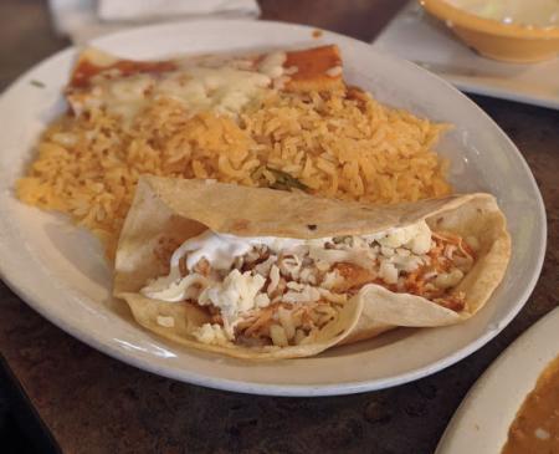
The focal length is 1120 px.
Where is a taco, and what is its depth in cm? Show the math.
Location: (301, 266)
Endpoints: (118, 266), (506, 263)
Size in pixels = √((506 − 118)² + (266 − 263)²) = 388 px
True size ≈ 15.0 cm
Depth = focal length × true size / size in pixels = 1120 × 15.0 / 388 = 43.3 cm
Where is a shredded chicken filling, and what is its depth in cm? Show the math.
Location: (311, 284)
Endpoints: (144, 294), (472, 259)
Size in pixels = √((472 − 144)² + (294 − 259)²) = 330 px
True size ≈ 12.6 cm
Depth = focal length × true size / size in pixels = 1120 × 12.6 / 330 = 42.8 cm
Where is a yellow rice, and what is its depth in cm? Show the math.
Location: (236, 156)
Endpoints: (31, 167), (437, 137)
Size in pixels = √((437 − 31)² + (167 − 137)²) = 407 px
True size ≈ 18.5 cm
Depth = focal length × true size / size in pixels = 1120 × 18.5 / 407 = 50.9 cm
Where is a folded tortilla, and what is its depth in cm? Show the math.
Location: (297, 222)
Endpoints: (118, 248), (506, 263)
Size in pixels = √((506 − 118)² + (263 − 248)²) = 388 px
True size ≈ 15.3 cm
Depth = focal length × true size / size in pixels = 1120 × 15.3 / 388 = 44.2 cm
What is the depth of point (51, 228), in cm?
48.3
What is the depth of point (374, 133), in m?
0.515
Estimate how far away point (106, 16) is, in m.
0.663
